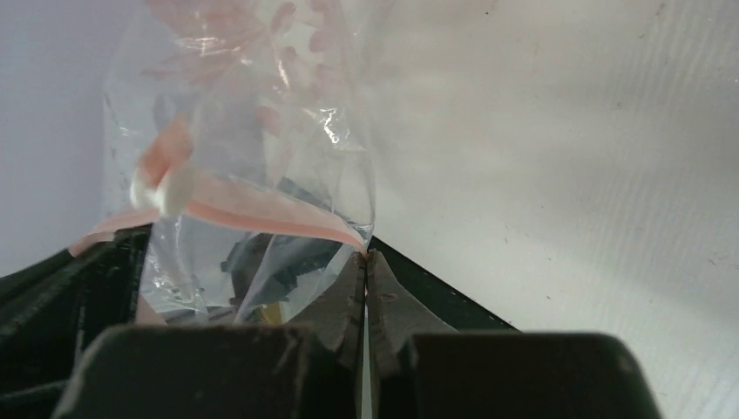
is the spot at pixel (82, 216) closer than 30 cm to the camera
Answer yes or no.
No
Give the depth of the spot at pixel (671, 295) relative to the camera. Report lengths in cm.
Looks like 19.5 cm.
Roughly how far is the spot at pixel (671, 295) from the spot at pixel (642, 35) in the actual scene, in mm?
roughly 132 mm
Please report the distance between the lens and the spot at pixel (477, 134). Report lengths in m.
I'd say 0.276 m.
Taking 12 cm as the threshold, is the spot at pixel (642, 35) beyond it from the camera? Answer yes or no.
Yes
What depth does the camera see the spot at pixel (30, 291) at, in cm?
That's 17.6 cm.
